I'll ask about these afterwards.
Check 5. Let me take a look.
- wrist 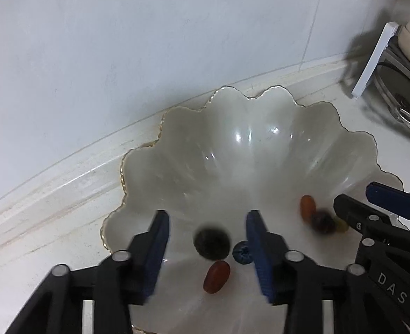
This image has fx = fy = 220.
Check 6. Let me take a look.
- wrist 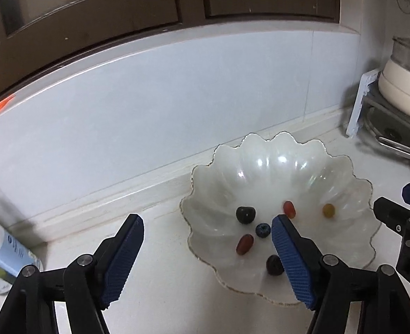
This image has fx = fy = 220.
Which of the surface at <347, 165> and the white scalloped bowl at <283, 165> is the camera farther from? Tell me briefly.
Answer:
Looks like the white scalloped bowl at <283, 165>.
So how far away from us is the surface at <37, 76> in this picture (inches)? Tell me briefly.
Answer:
I'd estimate 9 inches.
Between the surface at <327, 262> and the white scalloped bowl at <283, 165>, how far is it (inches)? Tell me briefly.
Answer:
It comes to 12 inches.
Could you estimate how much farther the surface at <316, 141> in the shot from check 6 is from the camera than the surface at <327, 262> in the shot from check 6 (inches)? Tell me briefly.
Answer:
About 11 inches further away.
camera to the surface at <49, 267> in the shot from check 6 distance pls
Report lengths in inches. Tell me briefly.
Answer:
The surface at <49, 267> in the shot from check 6 sits about 11 inches away.
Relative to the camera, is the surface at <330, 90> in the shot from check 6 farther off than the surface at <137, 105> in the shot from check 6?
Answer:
Yes
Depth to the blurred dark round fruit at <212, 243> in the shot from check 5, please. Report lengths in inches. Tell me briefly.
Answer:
It's roughly 8 inches from the lens.
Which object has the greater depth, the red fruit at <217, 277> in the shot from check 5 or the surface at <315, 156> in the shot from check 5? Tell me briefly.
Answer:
Probably the surface at <315, 156> in the shot from check 5.
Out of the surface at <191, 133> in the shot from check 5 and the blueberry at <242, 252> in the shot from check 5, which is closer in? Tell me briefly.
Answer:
the blueberry at <242, 252> in the shot from check 5
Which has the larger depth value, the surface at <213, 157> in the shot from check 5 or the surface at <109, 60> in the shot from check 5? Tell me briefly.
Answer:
It would be the surface at <213, 157> in the shot from check 5.
